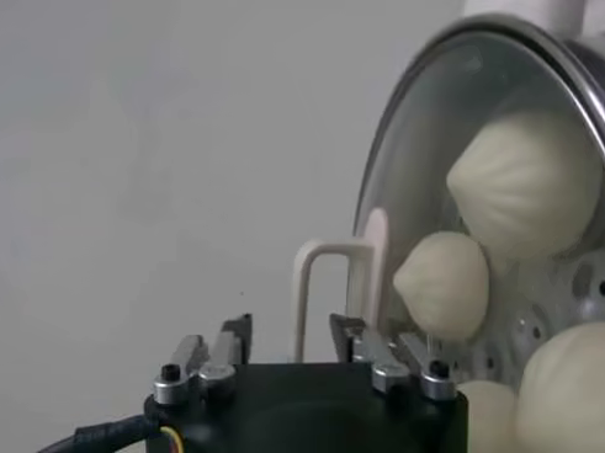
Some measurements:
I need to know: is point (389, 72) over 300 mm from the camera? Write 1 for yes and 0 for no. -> 1
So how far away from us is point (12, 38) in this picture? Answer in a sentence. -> Point (12, 38) has a depth from the camera of 459 mm.
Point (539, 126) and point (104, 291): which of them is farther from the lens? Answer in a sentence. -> Of point (539, 126) and point (104, 291), the more distant from the viewpoint is point (104, 291).
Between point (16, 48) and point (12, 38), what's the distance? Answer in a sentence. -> The real-world distance between point (16, 48) and point (12, 38) is approximately 12 mm.
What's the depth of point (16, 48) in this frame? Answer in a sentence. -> In this image, the depth of point (16, 48) is roughly 461 mm.
